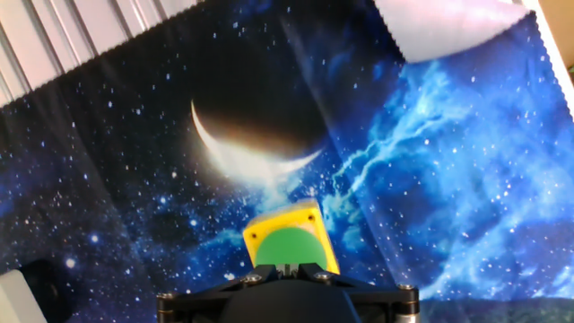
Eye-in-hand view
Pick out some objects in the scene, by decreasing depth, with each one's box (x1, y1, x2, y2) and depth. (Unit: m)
1. galaxy print cloth: [0, 0, 574, 323]; 0.417 m
2. white black device: [0, 260, 72, 323]; 0.388 m
3. yellow green block: [243, 200, 340, 274]; 0.327 m

